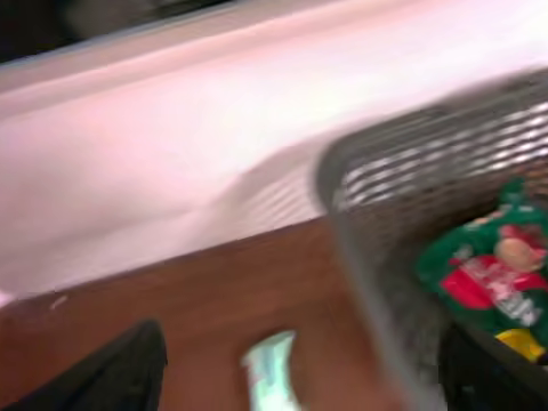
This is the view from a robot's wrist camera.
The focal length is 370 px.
What's the spatial distance between the container at pixel (403, 154) and the spot at pixel (86, 146) (centimeters)?
Answer:
Roughly 38.9 centimeters
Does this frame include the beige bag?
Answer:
No
Report the depth value at the packet at pixel (516, 274). Answer in centimeters.
Answer:
Roughly 45.1 centimeters
